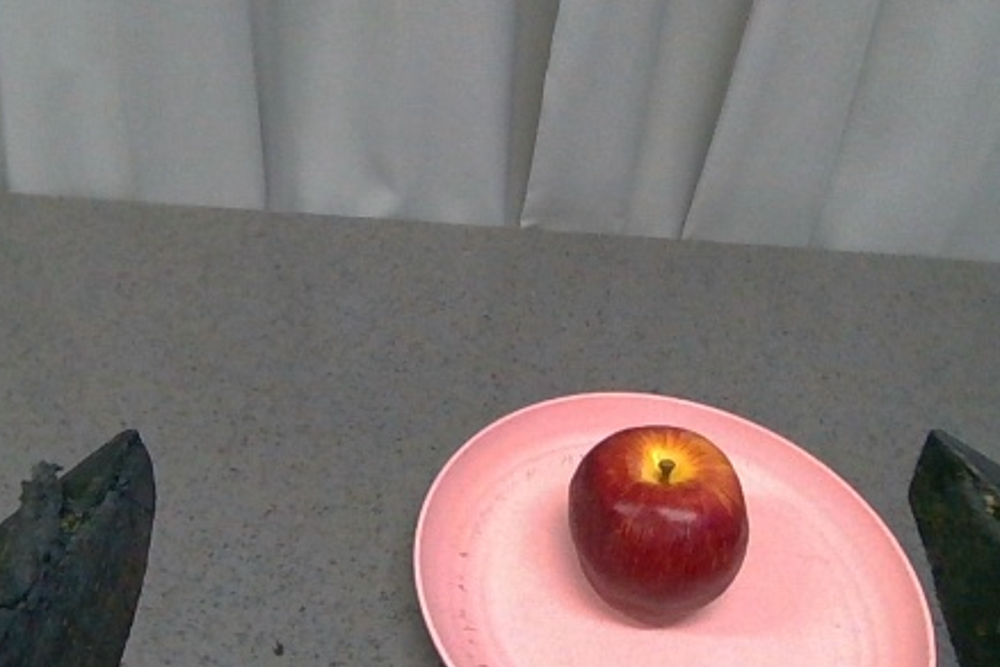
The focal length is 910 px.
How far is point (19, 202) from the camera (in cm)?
71.3
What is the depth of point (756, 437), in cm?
48.5
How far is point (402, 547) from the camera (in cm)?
44.5
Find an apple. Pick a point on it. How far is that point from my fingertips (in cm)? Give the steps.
Where the fingertips would meet: pixel (531, 460), depth ≈ 10.2 cm
Apple: pixel (656, 499), depth ≈ 37.8 cm
Forward = object depth − fingertip depth = 37.8 − 10.2 = 27.6 cm
Right of the fingertips ≈ 8.0 cm
Down from the fingertips ≈ 6.6 cm
Distance = √(forward² + right² + down²) = √(27.6² + 8.0² + 6.6²) = 29.5 cm
